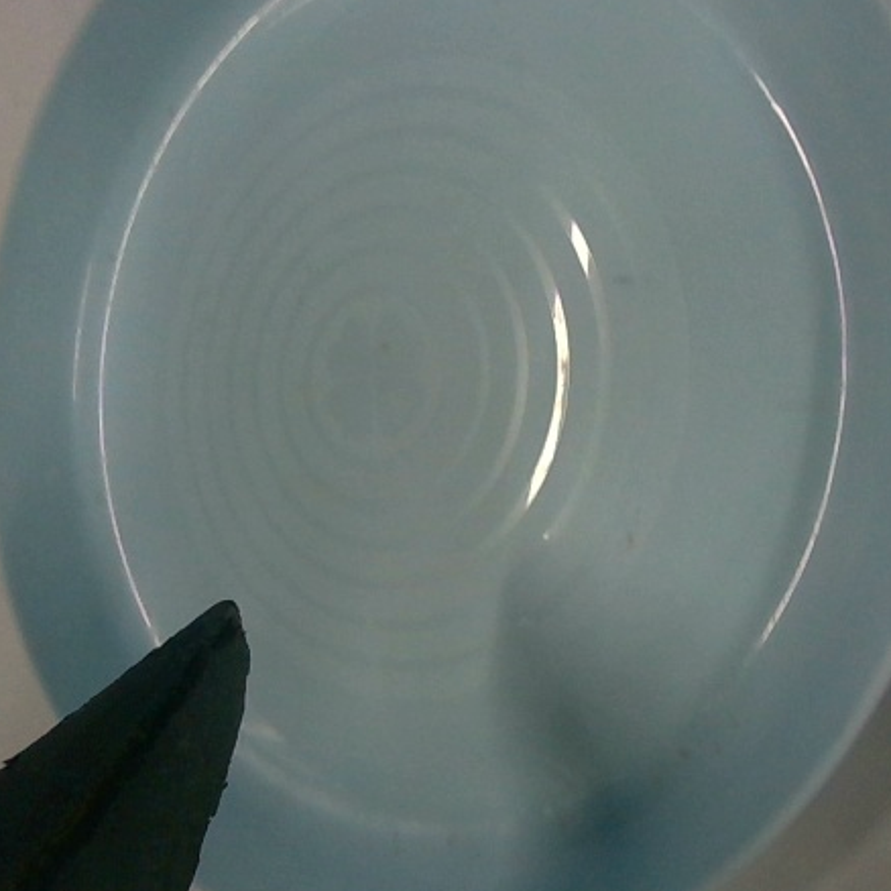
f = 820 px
To point the jaws dead-on at the tray located at 458,352, how much should they move horizontally and vertically in the tool frame? 0.018 m left, 0.018 m up
After going 0.08 m forward, am I still short of the tray located at 458,352? Return a boolean. false
